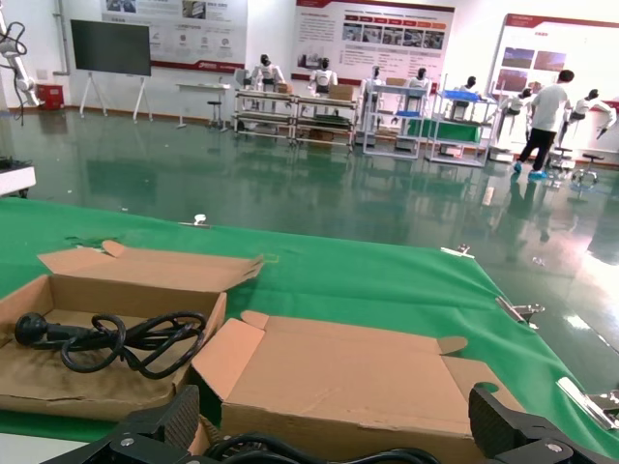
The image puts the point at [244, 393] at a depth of 0.3 m.
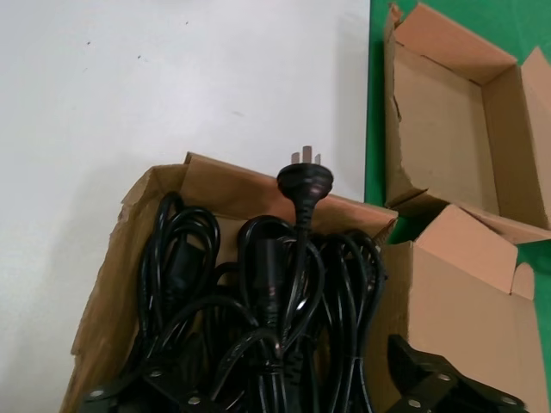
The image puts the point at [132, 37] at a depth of 0.3 m.
